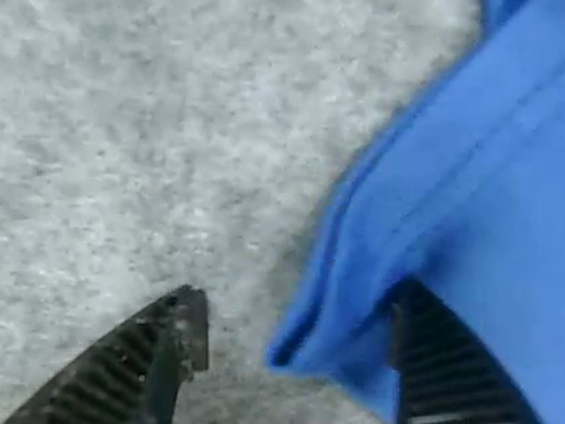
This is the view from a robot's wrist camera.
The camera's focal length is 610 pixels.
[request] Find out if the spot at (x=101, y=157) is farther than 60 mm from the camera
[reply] Yes
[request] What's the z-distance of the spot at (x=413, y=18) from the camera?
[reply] Roughly 98 mm
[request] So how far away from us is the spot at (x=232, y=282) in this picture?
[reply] Roughly 117 mm
